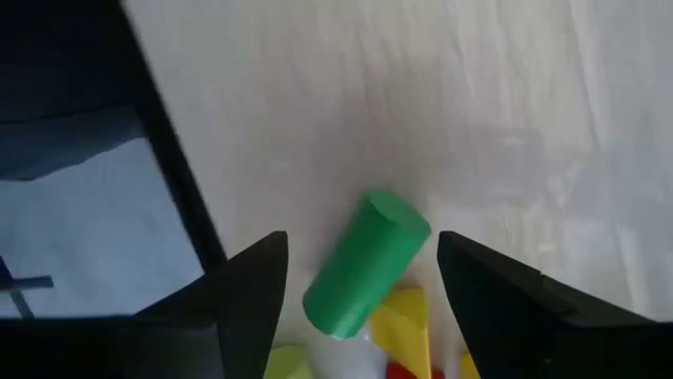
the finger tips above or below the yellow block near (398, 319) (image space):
above
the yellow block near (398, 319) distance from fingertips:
3in
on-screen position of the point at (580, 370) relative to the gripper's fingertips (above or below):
below
